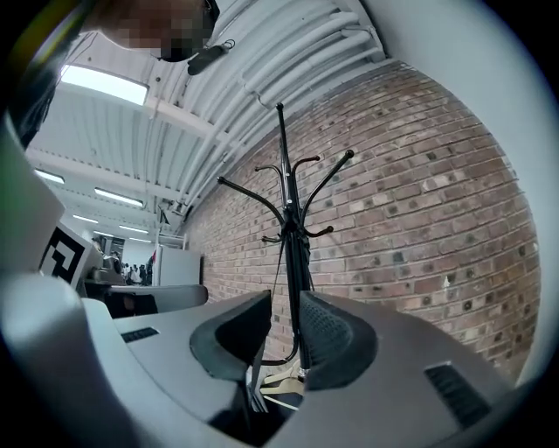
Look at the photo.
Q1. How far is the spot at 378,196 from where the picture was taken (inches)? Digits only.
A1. 18.5

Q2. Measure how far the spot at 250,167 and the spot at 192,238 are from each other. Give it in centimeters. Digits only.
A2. 191.6

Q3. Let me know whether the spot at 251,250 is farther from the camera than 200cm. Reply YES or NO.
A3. NO.

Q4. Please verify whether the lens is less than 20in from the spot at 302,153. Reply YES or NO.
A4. NO.

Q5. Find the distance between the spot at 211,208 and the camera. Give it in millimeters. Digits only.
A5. 1759

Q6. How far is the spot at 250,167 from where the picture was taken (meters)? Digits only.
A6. 1.245

